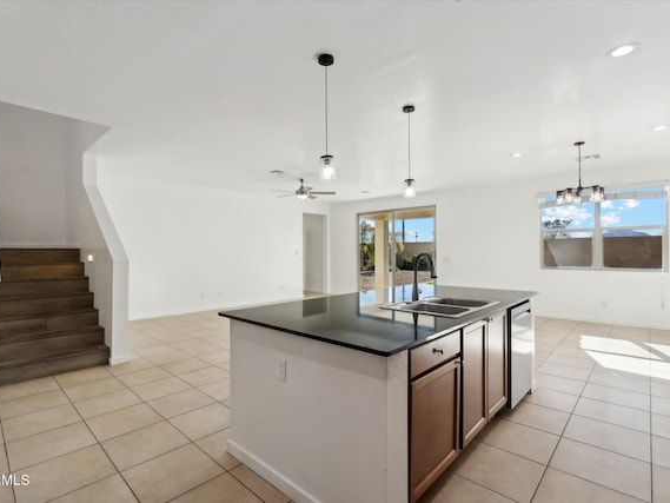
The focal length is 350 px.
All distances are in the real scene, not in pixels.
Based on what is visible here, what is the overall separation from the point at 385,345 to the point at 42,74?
306 cm

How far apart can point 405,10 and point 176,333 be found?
488 centimetres

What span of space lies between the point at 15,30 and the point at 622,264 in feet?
25.4

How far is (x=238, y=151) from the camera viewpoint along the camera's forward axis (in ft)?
14.8

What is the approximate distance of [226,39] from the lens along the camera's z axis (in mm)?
2112

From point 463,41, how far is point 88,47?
2.36m

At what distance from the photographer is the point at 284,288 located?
8.74 m

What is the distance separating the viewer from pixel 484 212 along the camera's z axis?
7146 millimetres

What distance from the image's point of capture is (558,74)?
2.64 metres

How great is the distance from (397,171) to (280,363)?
4484 millimetres

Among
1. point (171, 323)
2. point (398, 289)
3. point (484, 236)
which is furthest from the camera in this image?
point (484, 236)

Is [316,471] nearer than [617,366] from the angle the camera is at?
Yes

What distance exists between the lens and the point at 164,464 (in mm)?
2033

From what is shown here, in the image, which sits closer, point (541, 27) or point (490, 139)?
point (541, 27)

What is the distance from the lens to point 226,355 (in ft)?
13.5

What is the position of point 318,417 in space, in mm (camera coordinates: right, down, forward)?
(-81, 790, 1664)

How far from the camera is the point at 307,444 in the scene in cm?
172

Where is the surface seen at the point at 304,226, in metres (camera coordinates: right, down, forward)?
(-0.93, -0.74, 10.47)

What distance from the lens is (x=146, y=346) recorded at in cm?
441

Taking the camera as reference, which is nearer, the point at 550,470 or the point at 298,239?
the point at 550,470

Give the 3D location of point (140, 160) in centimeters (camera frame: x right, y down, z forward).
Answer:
(-277, -129, 487)

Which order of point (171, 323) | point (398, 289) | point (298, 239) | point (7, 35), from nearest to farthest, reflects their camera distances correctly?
point (7, 35) → point (398, 289) → point (171, 323) → point (298, 239)

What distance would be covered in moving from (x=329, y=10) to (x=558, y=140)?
3570 mm
